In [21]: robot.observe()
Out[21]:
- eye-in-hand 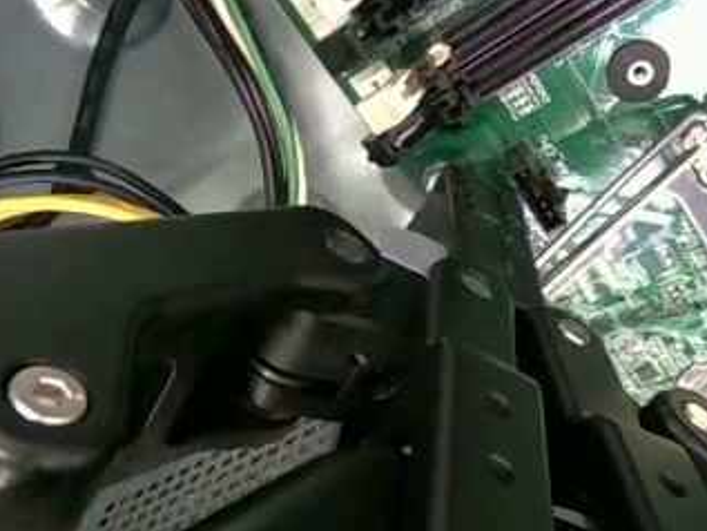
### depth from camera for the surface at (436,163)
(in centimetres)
17.8 cm.

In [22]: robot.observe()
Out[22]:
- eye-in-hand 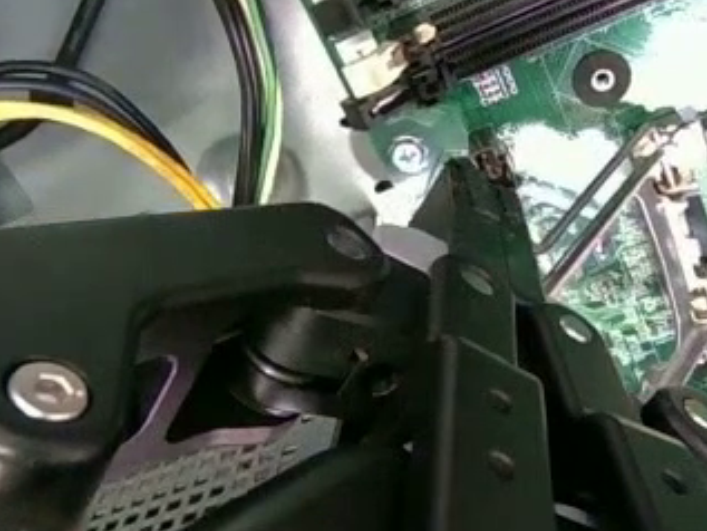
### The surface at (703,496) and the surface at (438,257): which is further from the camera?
The surface at (438,257).

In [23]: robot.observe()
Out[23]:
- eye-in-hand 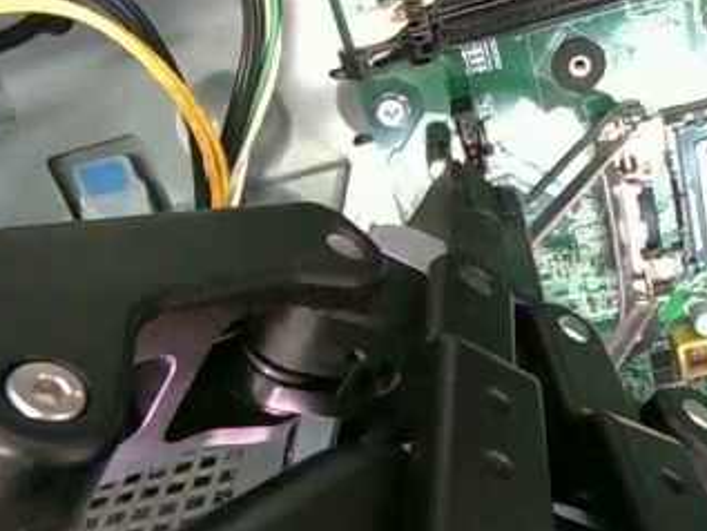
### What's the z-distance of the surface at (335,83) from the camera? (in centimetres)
21.0 cm.

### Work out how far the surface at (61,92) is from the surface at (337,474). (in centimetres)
16.4 cm.

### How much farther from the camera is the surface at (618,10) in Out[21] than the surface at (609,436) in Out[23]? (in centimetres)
5.7 cm.

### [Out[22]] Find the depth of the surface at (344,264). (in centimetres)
11.0 cm.

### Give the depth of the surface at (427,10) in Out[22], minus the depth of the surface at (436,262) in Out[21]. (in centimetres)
4.8 cm.

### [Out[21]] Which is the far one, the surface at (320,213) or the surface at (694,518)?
The surface at (320,213).

